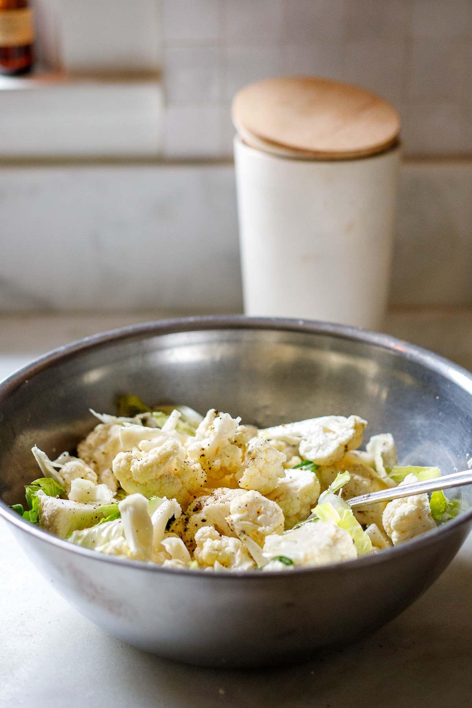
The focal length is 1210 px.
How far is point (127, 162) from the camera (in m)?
1.031
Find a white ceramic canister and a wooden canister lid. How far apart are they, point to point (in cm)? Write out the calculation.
White ceramic canister: pixel (316, 233), depth ~ 89.4 cm
Wooden canister lid: pixel (315, 117), depth ~ 88.9 cm
Offset in the image plane ~ 8.4 cm
Depth offset = 89.4 - 88.9 = 0.5 cm
Straight-line distance = sqrt(offset in the image plane**2 + depth offset**2) = sqrt(8.4**2 + 0.5**2) = 8.4 cm
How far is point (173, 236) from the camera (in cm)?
105.1
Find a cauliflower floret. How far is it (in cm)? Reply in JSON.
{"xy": [320, 437], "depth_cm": 71.9}
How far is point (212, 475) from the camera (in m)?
0.690
